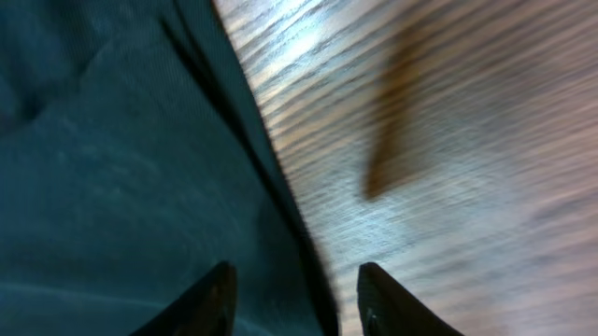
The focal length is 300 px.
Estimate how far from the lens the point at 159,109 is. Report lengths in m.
0.109 m
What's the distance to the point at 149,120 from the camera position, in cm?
11.2 cm
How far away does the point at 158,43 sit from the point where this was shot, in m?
0.099 m
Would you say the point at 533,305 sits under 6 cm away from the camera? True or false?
false
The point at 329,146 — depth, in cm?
10.5 cm
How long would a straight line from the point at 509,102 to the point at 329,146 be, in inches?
2.2 in
